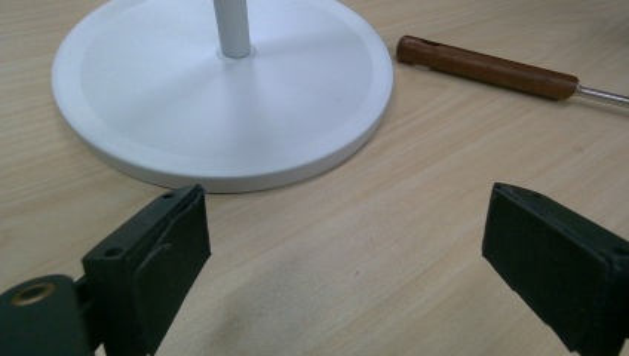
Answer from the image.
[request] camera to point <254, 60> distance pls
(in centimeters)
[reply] Looks like 20.8 centimeters.
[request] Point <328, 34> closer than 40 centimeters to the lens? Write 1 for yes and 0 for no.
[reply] 1
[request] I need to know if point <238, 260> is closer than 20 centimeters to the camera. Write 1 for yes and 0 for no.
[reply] 1
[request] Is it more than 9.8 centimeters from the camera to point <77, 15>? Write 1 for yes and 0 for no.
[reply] 1
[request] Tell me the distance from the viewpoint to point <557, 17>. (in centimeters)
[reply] Approximately 31.3 centimeters.
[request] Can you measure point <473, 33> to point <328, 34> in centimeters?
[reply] ~13.8 centimeters
